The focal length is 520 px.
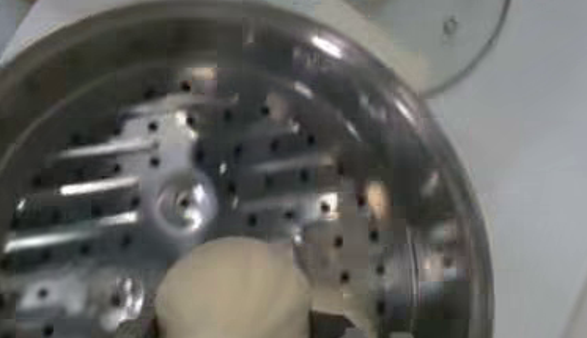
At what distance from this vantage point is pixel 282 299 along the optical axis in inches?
8.85

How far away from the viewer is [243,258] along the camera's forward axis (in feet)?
0.758

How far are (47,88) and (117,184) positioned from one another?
70mm

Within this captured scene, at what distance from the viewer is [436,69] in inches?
21.91

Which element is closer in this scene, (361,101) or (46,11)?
(361,101)

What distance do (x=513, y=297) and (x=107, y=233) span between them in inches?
15.95

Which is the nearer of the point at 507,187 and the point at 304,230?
the point at 304,230

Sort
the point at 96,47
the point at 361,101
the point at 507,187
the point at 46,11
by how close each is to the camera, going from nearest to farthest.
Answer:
the point at 96,47, the point at 361,101, the point at 46,11, the point at 507,187

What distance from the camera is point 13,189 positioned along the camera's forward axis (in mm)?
300

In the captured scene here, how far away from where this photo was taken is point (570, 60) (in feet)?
1.959

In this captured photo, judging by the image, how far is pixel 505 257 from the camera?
537 millimetres

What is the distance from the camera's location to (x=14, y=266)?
0.293m

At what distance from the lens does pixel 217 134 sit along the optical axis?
0.337m

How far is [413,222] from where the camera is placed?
32.5 centimetres

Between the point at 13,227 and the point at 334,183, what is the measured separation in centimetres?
20.5

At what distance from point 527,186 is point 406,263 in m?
0.282

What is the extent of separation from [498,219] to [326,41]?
335 millimetres

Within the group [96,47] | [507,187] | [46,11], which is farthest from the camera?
[507,187]

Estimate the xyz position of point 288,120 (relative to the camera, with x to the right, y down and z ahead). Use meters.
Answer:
(-0.004, -0.031, 0.349)

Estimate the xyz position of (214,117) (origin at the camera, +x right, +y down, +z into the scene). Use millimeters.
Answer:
(-52, -33, 339)

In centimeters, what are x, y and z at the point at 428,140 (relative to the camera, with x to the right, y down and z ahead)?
(7.0, -1.4, 28.9)

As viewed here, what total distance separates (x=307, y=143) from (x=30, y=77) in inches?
6.87

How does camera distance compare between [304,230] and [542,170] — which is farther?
[542,170]
